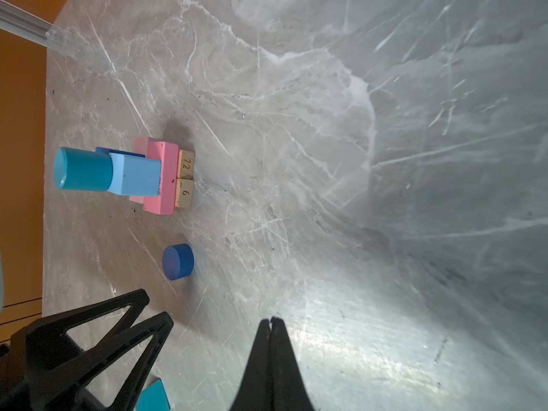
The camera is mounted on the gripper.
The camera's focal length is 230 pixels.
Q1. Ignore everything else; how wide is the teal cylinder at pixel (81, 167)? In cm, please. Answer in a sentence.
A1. A grasp on the teal cylinder at pixel (81, 167) requires a jaw opening of about 2.8 cm.

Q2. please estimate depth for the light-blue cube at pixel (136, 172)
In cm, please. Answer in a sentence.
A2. The depth of the light-blue cube at pixel (136, 172) is 18.5 cm.

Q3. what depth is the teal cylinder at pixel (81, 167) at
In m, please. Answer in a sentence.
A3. The depth of the teal cylinder at pixel (81, 167) is 0.168 m.

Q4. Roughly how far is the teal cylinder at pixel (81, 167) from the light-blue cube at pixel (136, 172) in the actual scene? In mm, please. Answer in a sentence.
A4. Between the teal cylinder at pixel (81, 167) and the light-blue cube at pixel (136, 172), the distance is 35 mm.

